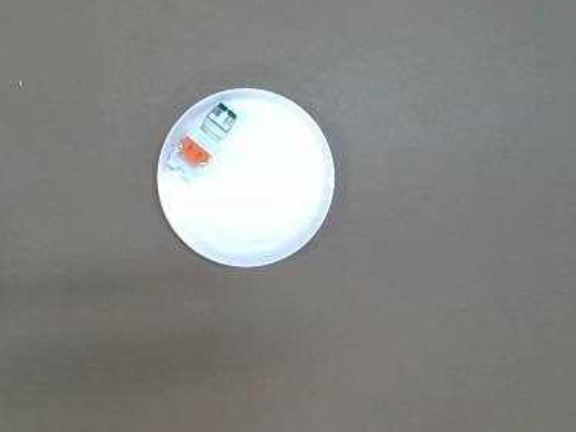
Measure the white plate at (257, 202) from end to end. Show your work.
Real size ~ 18.6 cm
Edge pixels: (206, 98), (286, 257)
Size in the image = sqrt((286 - 206)**2 + (257 - 98)**2) = 178 px
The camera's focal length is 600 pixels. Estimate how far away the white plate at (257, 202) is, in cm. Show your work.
Depth = focal length * real size / size in the image = 600 * 18.6 / 178 = 62.7 cm
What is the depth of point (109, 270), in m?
0.65
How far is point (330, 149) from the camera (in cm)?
63.7
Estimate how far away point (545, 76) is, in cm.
62.7
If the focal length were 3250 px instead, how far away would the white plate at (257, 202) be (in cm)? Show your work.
Depth = focal length * real size / size in the image = 3250 * 18.6 / 178 = 339.6 cm
